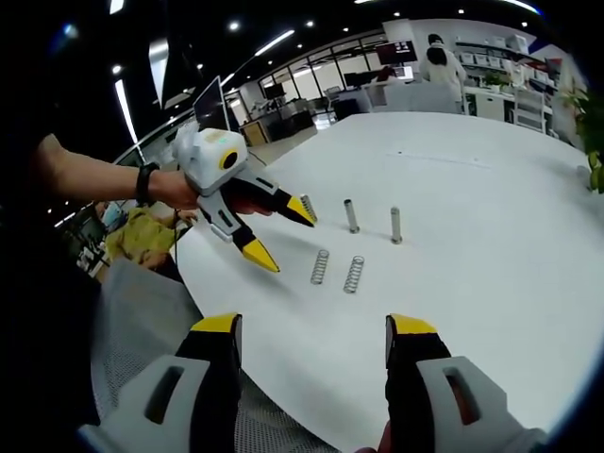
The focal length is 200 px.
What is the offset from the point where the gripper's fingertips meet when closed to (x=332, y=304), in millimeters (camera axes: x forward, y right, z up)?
(112, 24, -31)

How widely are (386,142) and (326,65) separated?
575.8 centimetres

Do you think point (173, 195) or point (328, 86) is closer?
point (173, 195)

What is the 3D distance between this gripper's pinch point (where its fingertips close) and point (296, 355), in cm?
11.3

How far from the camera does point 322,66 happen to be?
4309 millimetres

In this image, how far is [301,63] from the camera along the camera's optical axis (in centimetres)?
436.0

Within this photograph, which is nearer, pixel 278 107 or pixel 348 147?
pixel 348 147

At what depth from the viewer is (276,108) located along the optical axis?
4.473m

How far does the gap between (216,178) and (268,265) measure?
0.118 meters

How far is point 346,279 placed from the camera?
0.842 ft

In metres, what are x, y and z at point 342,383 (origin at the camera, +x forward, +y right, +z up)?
(0.159, 0.032, -0.157)

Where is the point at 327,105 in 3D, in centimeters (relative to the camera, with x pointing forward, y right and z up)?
(482.6, 46.3, 351.2)

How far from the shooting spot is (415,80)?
2141mm

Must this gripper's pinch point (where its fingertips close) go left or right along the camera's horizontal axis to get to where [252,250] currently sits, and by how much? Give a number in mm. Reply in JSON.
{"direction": "left", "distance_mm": 71}

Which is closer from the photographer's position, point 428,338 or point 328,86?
point 428,338

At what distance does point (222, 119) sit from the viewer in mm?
515

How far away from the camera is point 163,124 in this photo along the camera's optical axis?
4.009 m

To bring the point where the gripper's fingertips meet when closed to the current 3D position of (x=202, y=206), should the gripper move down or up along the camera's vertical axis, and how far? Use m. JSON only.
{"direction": "up", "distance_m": 0.091}

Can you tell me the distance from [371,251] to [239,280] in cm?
22.3

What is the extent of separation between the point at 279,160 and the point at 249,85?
6027 mm

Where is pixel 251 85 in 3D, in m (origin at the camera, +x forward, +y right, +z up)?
(4.765, -1.807, 4.441)

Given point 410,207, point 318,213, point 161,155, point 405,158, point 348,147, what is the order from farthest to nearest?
point 161,155 > point 348,147 > point 405,158 > point 318,213 > point 410,207

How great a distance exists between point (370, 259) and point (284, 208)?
0.451 ft

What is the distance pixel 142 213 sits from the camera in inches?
38.36

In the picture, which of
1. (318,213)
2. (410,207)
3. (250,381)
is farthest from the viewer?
(318,213)

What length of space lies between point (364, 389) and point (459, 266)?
0.614 ft

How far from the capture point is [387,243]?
0.280 metres
